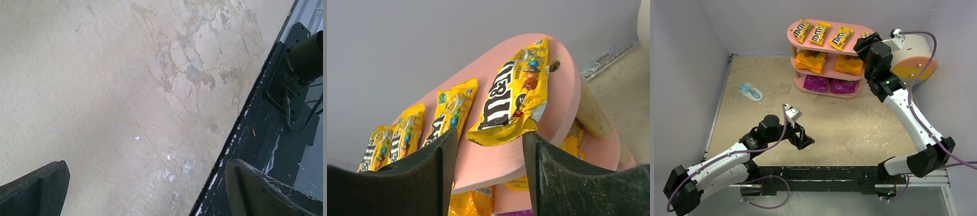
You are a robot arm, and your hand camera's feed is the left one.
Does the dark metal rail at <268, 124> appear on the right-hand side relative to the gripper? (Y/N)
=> Y
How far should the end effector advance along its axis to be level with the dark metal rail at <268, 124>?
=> 17.4 cm
